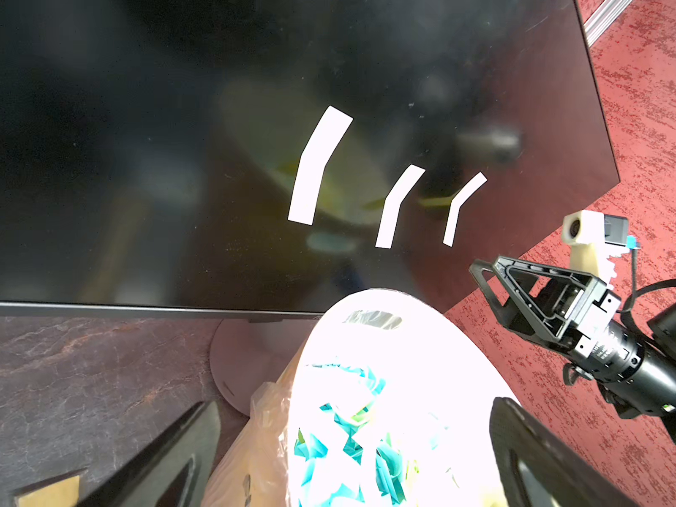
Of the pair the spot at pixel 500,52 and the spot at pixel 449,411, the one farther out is the spot at pixel 449,411.
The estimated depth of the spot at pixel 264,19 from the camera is 13.1 centimetres.
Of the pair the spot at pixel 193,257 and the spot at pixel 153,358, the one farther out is the spot at pixel 153,358.
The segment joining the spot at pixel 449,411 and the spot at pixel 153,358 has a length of 39.8 centimetres.
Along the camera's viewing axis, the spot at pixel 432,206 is 27.9 centimetres out.
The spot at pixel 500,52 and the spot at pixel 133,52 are 20.4 centimetres apart.
